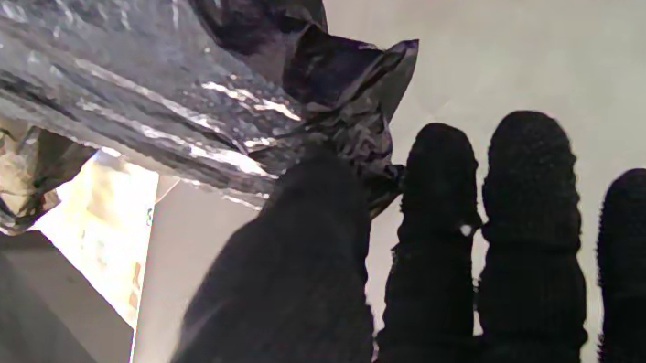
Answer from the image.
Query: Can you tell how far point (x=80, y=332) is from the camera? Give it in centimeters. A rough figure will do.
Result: About 401cm
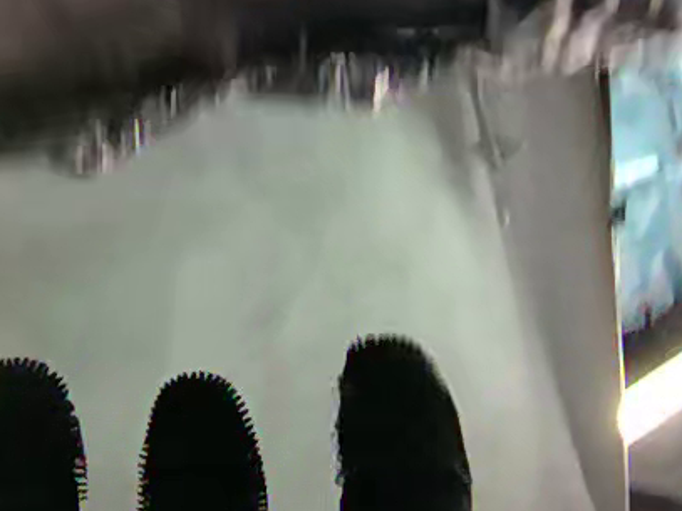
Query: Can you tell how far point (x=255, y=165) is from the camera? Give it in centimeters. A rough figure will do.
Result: About 80cm
